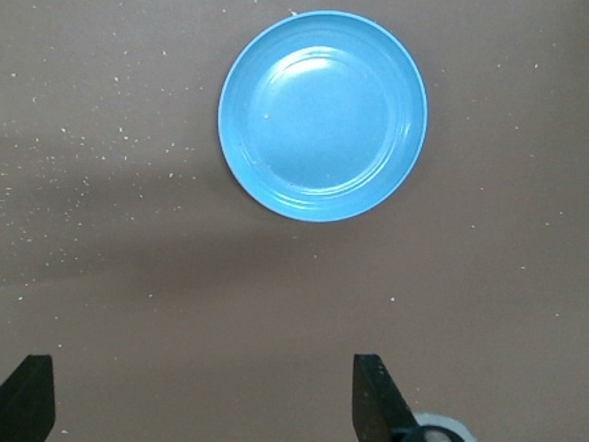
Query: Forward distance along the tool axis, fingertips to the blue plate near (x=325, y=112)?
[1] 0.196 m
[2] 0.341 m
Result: 2
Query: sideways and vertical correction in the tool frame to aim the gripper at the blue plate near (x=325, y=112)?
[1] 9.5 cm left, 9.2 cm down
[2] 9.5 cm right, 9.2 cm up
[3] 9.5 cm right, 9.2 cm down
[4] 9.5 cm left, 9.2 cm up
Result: 2
